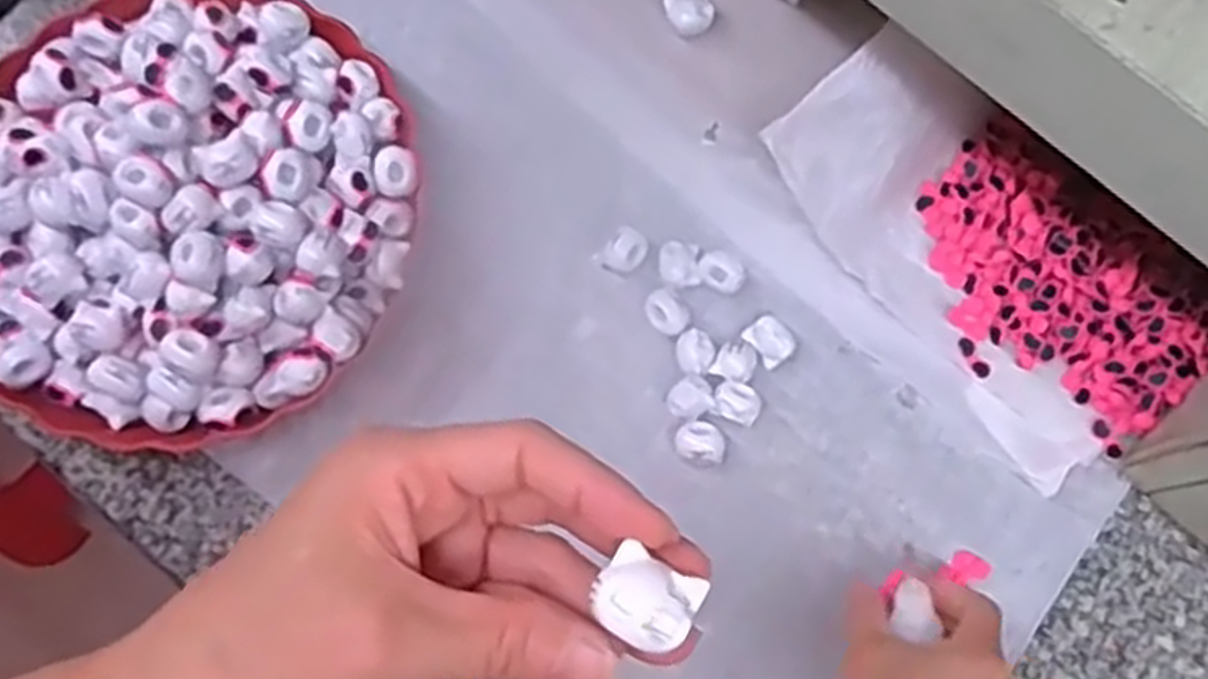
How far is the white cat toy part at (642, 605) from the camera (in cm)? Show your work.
Edges: (597, 574), (692, 628)
True size ≈ 2.7 cm
Size in the image = √((692 − 597)² + (628 − 574)²) = 109 px
Focal length ≈ 1080 px
Depth = focal length × true size ÷ size in the image = 1080 × 2.7 ÷ 109 = 26.8 cm
